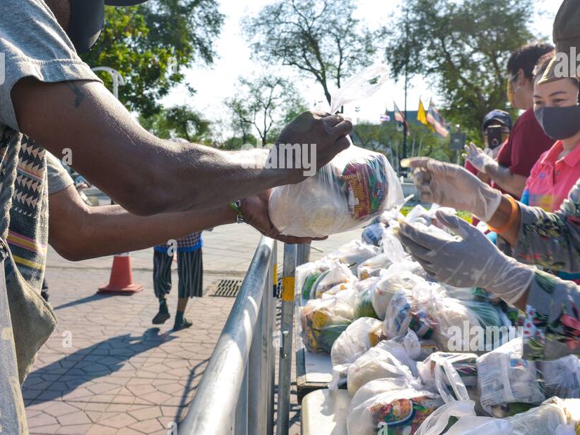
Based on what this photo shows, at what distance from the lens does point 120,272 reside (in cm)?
808

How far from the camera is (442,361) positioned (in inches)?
88.2

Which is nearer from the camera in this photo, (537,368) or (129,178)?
(129,178)

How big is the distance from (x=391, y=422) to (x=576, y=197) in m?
1.16

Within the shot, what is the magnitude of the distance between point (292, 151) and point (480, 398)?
1.30 m

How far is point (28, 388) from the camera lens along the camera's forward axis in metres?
4.70

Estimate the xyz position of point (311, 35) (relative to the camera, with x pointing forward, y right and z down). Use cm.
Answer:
(3278, 125, -1083)

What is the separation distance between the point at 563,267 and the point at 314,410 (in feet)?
3.98

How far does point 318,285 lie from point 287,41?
31.3m

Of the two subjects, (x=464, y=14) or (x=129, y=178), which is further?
(x=464, y=14)

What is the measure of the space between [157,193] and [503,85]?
24.8 m

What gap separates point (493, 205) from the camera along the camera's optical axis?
233 centimetres

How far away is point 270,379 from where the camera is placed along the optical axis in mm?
2758

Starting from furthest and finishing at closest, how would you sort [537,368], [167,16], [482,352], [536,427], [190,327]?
[167,16] > [190,327] > [482,352] > [537,368] > [536,427]

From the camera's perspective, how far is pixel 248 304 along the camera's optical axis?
185cm

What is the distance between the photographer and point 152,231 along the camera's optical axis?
6.82 ft

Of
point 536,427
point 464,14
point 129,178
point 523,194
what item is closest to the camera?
point 129,178

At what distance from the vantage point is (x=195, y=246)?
254 inches

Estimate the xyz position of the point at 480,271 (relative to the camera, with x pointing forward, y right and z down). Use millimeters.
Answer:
(1644, 551, 156)

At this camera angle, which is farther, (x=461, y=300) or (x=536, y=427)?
(x=461, y=300)

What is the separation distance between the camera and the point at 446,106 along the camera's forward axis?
25.8m

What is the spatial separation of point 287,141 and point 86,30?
65cm

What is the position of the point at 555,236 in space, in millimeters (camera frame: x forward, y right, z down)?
(2250, 1052, 72)
